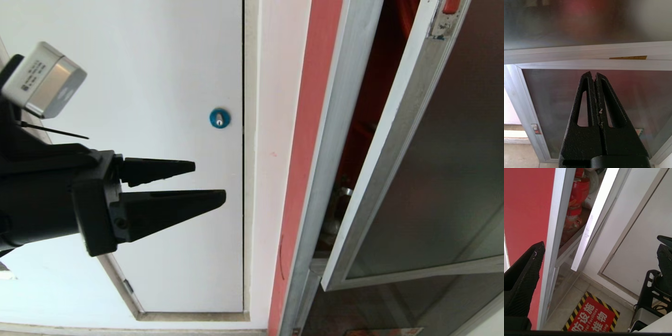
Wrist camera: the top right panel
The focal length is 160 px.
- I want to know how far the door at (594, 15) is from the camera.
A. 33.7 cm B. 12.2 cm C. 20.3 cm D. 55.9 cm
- A
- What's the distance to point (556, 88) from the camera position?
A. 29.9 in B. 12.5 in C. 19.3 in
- C
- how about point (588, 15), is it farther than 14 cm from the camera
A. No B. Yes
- B
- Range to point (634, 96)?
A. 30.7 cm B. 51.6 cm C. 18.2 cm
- B
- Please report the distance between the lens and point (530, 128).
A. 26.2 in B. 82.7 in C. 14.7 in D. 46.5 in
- A
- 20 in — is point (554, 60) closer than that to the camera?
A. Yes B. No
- A
